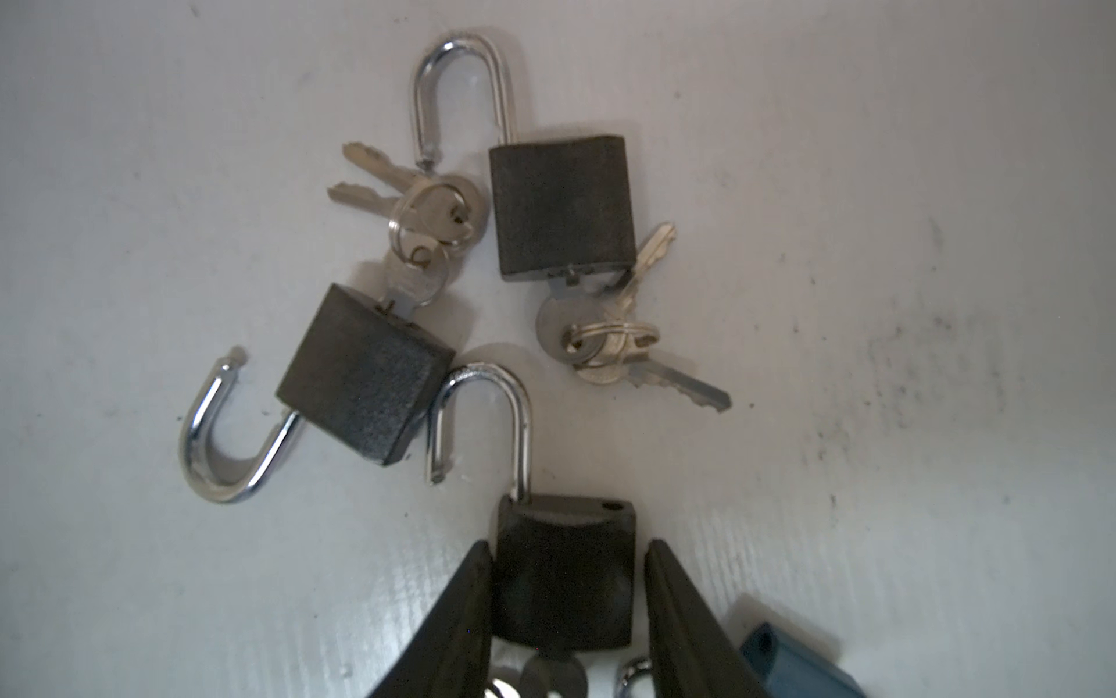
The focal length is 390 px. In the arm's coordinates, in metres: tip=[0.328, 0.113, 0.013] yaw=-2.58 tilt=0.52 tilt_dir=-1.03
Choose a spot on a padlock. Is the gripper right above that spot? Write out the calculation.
Padlock: pixel (564, 570)
Going straight down, the gripper lands at: (567, 562)
Error right in the picture ~ -0.001 m
Error up in the picture ~ 0.002 m
Picture right, in the arm's axes = (cos(yaw), sin(yaw)) = (cos(-2.58), sin(-2.58)) = (-0.846, -0.533)
Picture up, in the arm's axes = (-sin(yaw), cos(yaw)) = (0.533, -0.846)
Move = error right * picture right + error up * picture up = -0.001 * (-0.846, -0.533) + 0.002 * (0.533, -0.846) = (0.002, -0.001) m
Target = tip + move = (0.328, 0.113) + (0.002, -0.001) = (0.330, 0.112) m
Length of the move = sqrt(0.002**2 + (-0.001)**2) = 0.002 m
Lined up (within 0.02 m)? 0.002 < 0.02, so yes
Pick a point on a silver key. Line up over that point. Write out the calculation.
Silver key: pixel (416, 282)
Going straight down, the gripper lands at: (567, 562)
Error right in the picture ~ -0.039 m
Error up in the picture ~ 0.064 m
Picture right, in the arm's axes = (cos(yaw), sin(yaw)) = (cos(-2.58), sin(-2.58)) = (-0.846, -0.533)
Picture up, in the arm's axes = (-sin(yaw), cos(yaw)) = (0.533, -0.846)
Move = error right * picture right + error up * picture up = -0.039 * (-0.846, -0.533) + 0.064 * (0.533, -0.846) = (0.067, -0.033) m
Target = tip + move = (0.328, 0.113) + (0.067, -0.033) = (0.395, 0.080) m
Length of the move = sqrt(0.067**2 + (-0.033)**2) = 0.075 m
Already lined up (within 0.02 m)? 0.075 >= 0.02, so no
